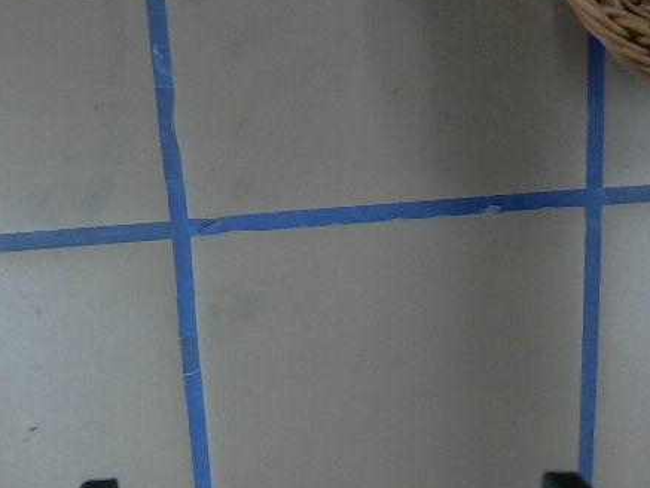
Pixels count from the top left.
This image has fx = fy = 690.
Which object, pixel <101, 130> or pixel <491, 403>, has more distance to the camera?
Pixel <491, 403>.

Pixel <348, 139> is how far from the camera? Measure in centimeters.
37.8 cm.

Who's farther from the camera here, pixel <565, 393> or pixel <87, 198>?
Pixel <565, 393>.

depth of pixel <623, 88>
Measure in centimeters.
39.7 cm.

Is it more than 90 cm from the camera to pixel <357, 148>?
No.

